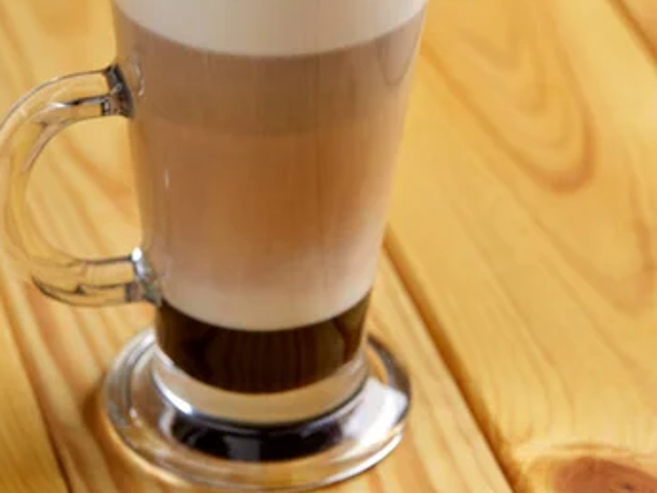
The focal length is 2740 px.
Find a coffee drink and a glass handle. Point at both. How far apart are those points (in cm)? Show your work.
Coffee drink: pixel (254, 75), depth: about 59.9 cm
Glass handle: pixel (16, 183), depth: about 64.6 cm
Gap across the image: about 6.2 cm
Depth gap = 64.6 - 59.9 = 4.7 cm
Total distance = sqrt(gap across the image^2 + depth gap^2) = sqrt(6.2^2 + 4.7^2) = 7.8 cm
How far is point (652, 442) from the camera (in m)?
0.663
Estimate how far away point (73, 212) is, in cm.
73.1
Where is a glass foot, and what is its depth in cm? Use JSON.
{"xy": [250, 442], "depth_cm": 66.9}
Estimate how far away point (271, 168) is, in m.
0.617
